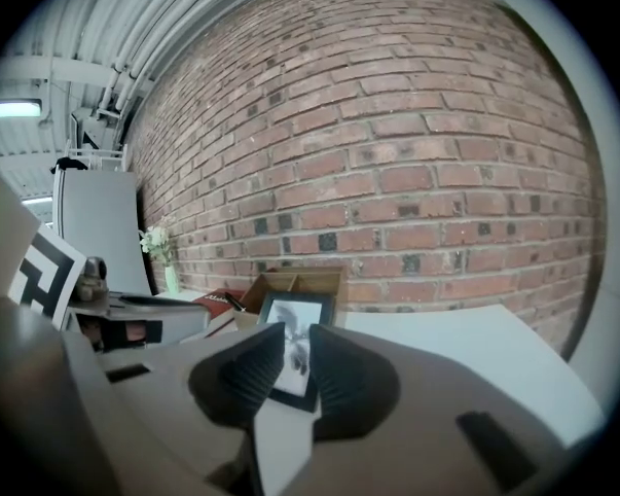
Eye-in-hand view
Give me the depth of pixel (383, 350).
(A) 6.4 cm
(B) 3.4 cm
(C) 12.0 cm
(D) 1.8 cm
(A) 6.4 cm
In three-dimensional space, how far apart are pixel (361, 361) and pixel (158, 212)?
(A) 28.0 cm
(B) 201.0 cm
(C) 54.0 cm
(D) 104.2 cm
(D) 104.2 cm
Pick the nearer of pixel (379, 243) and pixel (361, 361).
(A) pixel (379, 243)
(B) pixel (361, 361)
(B) pixel (361, 361)
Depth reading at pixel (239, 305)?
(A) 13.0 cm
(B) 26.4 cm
(B) 26.4 cm
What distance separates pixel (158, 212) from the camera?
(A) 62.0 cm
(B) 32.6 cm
(A) 62.0 cm
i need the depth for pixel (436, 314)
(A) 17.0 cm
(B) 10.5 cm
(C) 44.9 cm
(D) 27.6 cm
(D) 27.6 cm
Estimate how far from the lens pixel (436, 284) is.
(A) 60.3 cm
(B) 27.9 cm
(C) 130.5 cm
(B) 27.9 cm
